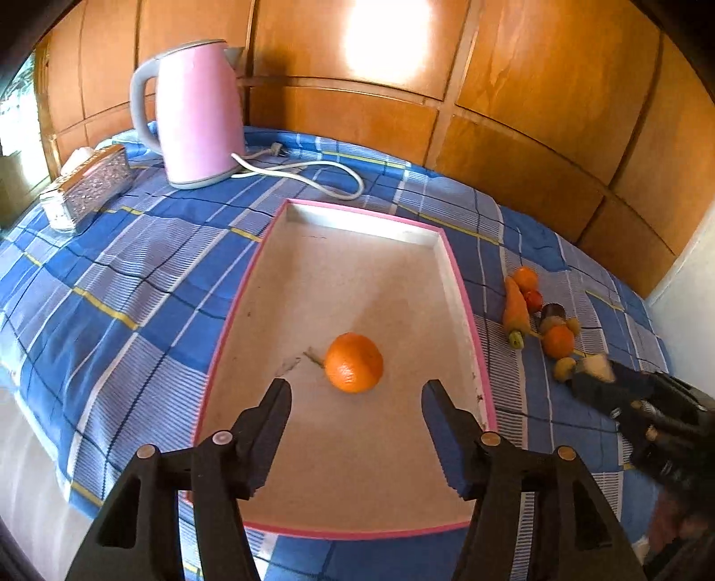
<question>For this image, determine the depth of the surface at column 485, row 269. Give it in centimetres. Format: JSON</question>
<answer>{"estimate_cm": 32.5}</answer>
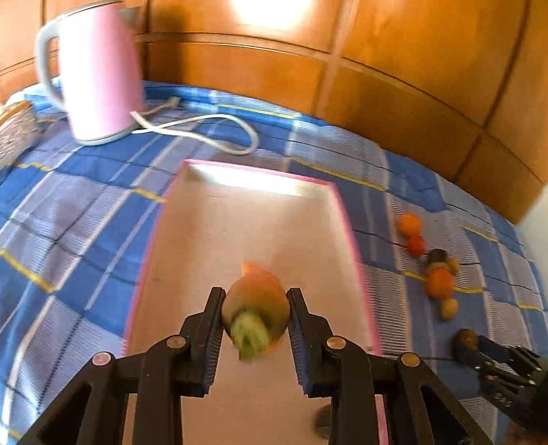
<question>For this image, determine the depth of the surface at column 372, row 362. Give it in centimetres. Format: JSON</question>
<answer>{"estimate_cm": 7.3}</answer>
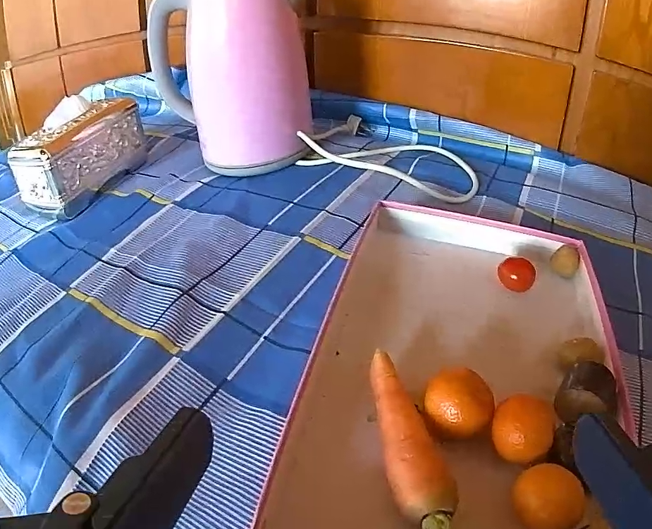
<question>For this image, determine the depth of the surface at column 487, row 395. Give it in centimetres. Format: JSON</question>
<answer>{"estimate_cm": 21.2}</answer>
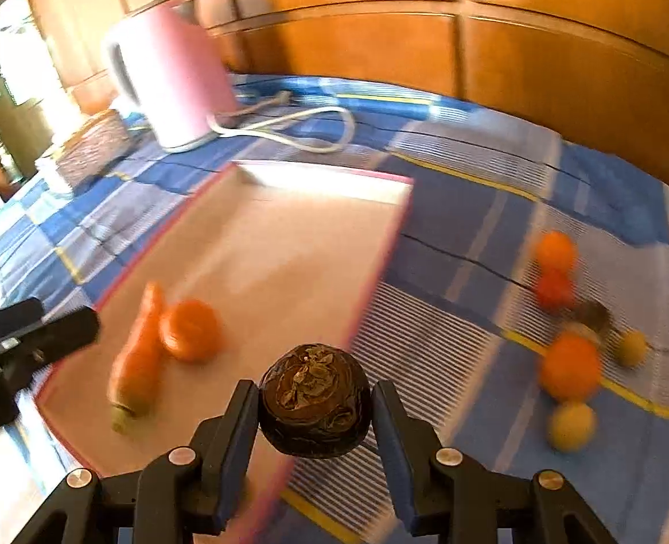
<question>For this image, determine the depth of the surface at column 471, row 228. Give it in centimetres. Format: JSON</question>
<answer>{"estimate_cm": 27.8}</answer>
